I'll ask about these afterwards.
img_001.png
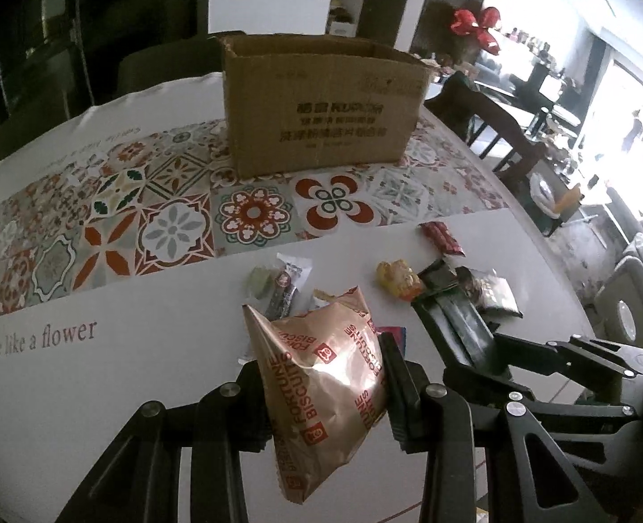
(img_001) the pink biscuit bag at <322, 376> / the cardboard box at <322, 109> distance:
11 inches.
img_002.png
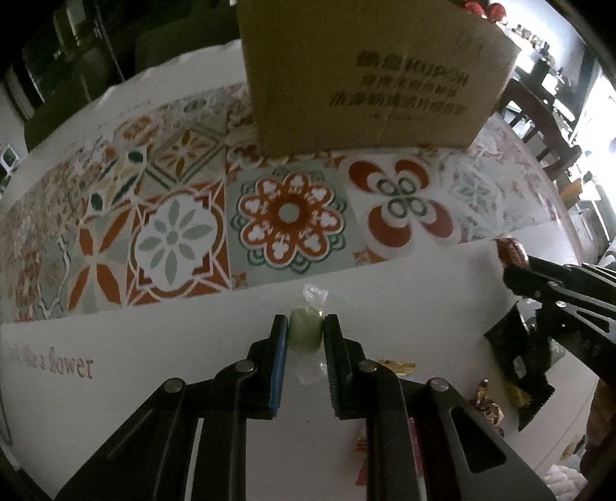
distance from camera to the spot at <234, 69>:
11 inches.
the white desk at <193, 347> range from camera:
5 inches.
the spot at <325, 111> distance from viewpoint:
6 inches.
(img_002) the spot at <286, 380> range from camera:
5 inches.
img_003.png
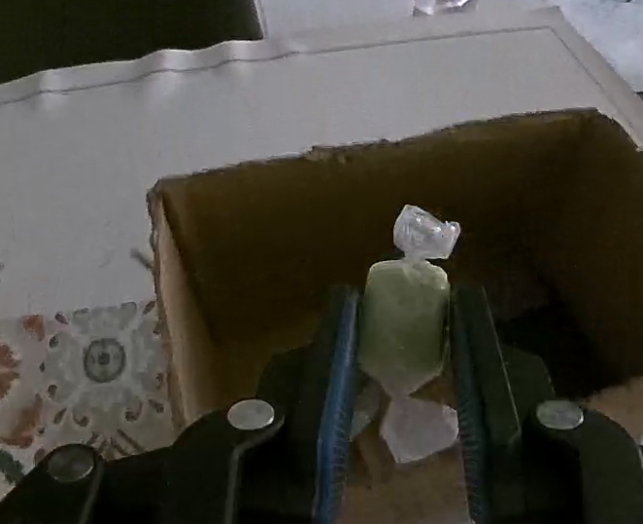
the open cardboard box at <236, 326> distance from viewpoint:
14 inches.
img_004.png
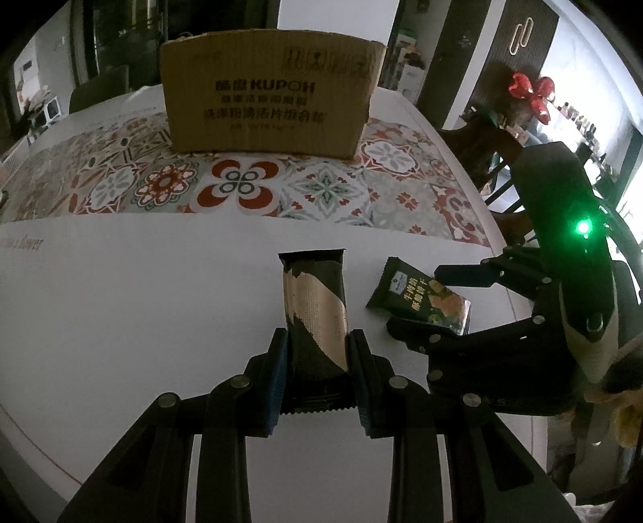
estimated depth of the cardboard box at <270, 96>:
8 inches.
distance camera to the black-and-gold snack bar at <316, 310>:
5 inches.
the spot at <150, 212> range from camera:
8 inches.
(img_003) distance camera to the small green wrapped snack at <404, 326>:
5 inches.
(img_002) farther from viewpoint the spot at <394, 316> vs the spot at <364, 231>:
The spot at <364, 231>.
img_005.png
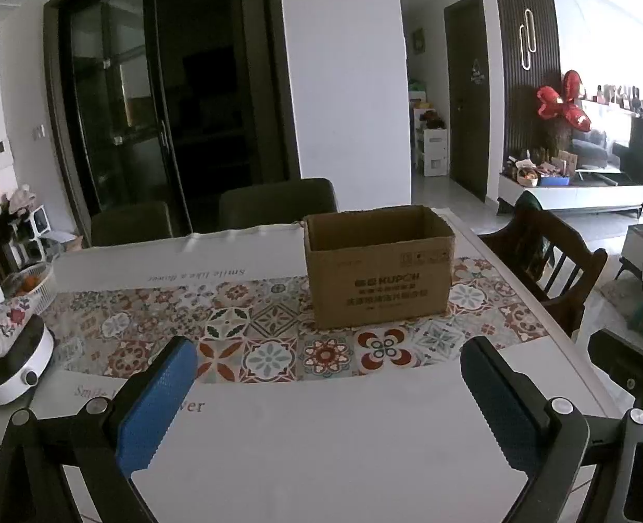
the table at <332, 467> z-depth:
13 inches.
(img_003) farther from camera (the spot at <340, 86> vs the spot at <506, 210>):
The spot at <340, 86>.
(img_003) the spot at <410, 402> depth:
5 inches.
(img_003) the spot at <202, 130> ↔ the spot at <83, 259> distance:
6 inches.
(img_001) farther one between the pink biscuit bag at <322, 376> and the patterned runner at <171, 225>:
The patterned runner.
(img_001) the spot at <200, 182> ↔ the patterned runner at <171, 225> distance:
3 inches.
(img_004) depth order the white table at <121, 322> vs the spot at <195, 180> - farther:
The spot at <195, 180>.
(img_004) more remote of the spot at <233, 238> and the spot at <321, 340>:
The spot at <233, 238>.
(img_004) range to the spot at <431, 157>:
13 inches.
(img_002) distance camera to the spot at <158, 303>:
6 inches.
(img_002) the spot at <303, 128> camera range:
6 inches.
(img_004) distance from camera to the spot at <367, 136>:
13 inches.
